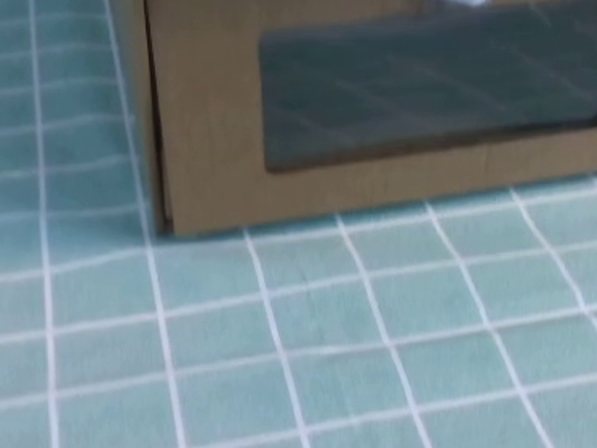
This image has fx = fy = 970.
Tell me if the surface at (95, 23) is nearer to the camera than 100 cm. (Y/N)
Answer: Y
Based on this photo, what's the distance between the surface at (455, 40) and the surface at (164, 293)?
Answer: Approximately 17.0 cm.
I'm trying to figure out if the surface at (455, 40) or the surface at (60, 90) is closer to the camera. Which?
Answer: The surface at (455, 40), it seems.
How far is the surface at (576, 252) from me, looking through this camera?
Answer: That's 45.2 cm.
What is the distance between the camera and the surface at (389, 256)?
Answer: Approximately 44.7 cm.
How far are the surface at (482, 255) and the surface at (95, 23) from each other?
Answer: About 28.5 cm.
